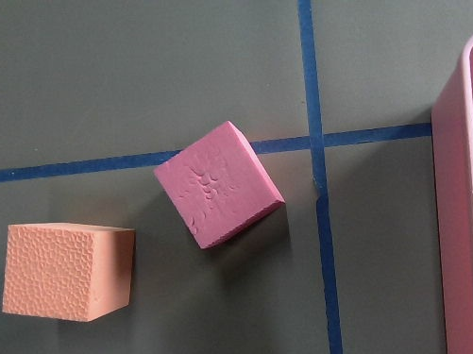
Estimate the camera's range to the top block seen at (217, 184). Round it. Roughly 28cm.
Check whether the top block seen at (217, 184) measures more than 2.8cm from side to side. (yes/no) Yes
